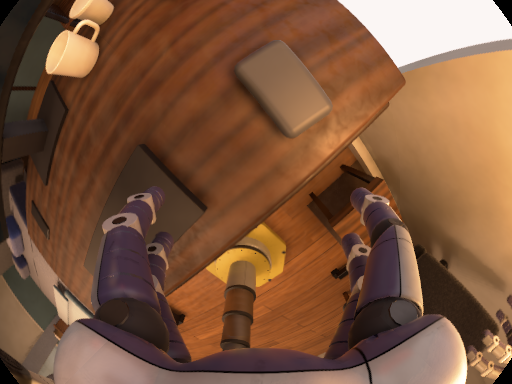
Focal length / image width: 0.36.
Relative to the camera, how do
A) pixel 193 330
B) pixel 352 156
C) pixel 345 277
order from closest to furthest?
pixel 352 156 → pixel 345 277 → pixel 193 330

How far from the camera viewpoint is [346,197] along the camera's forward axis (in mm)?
1092

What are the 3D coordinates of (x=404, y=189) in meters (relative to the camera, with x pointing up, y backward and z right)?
(0.014, -0.779, 0.815)

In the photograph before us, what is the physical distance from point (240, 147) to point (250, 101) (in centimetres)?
7.2

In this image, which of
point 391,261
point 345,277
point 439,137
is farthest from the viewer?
point 345,277

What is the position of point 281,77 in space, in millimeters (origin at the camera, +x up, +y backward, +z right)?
(154, -213, 34)

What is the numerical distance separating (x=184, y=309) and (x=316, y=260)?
1358 mm

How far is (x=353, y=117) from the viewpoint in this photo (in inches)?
9.99

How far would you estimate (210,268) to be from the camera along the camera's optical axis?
1227 mm

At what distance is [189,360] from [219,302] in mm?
1632

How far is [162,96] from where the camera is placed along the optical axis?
0.245 meters

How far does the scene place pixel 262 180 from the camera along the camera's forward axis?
288 millimetres

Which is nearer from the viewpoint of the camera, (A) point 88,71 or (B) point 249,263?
(A) point 88,71

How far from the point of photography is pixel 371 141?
31.29 inches

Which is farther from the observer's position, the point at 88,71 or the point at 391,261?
the point at 88,71

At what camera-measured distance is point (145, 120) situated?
0.841 ft

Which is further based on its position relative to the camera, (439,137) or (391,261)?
(439,137)

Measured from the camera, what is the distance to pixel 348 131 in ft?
0.857

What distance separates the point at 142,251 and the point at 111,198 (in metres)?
0.291

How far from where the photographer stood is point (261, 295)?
1.374m

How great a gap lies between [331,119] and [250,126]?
12.8 cm

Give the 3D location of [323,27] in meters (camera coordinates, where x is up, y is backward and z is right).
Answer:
(0.274, -0.204, 0.113)

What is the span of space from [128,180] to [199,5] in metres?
0.337
